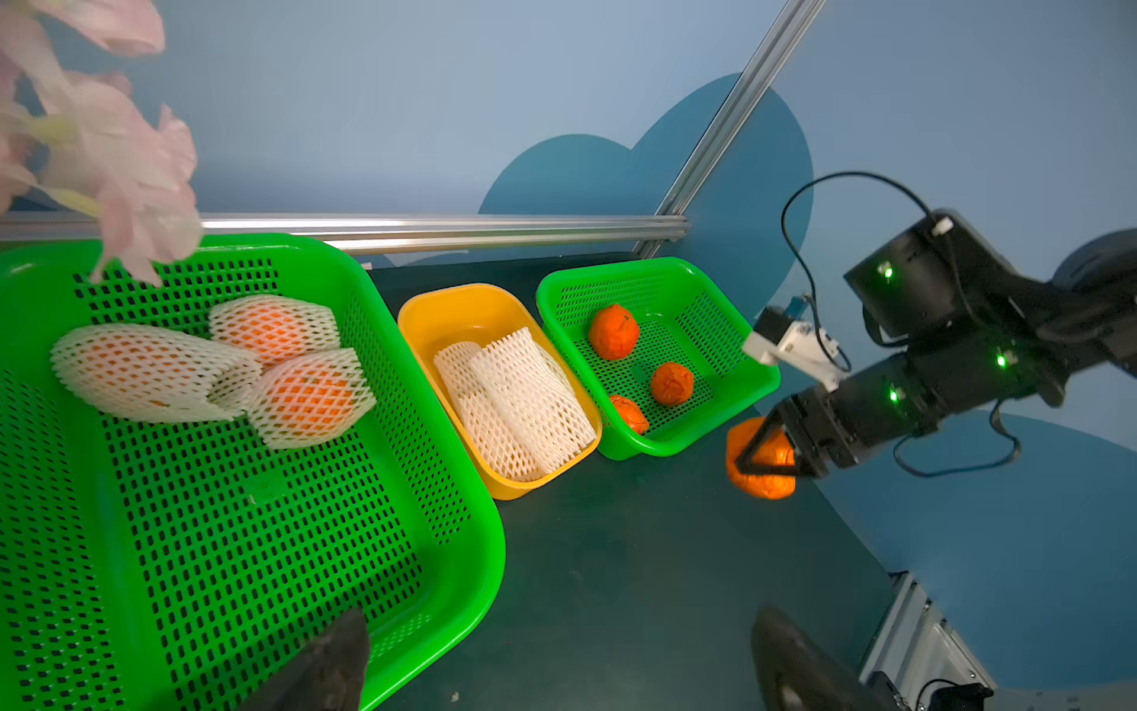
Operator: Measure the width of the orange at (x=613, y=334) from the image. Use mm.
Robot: 69 millimetres
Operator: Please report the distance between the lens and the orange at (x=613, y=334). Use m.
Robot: 0.557 metres
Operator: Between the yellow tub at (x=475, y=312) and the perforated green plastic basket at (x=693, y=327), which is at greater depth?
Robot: the perforated green plastic basket
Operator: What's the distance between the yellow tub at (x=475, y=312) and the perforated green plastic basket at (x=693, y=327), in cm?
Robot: 37.4 centimetres
